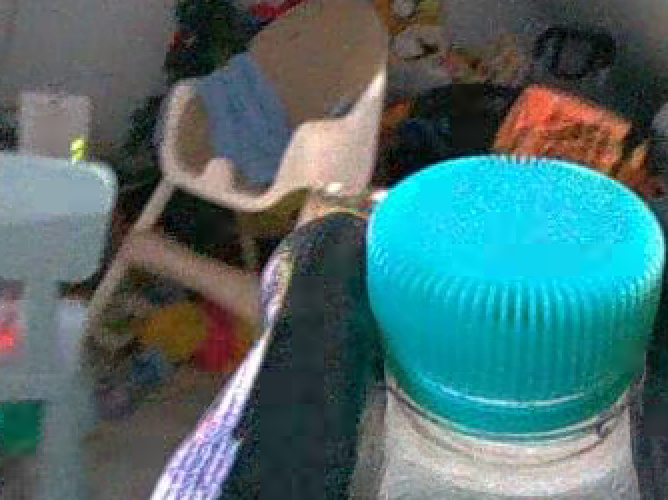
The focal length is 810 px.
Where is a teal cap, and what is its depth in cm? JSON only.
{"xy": [513, 289], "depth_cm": 7.2}
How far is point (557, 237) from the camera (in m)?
0.08
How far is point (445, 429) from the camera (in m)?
0.08
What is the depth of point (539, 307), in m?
0.07
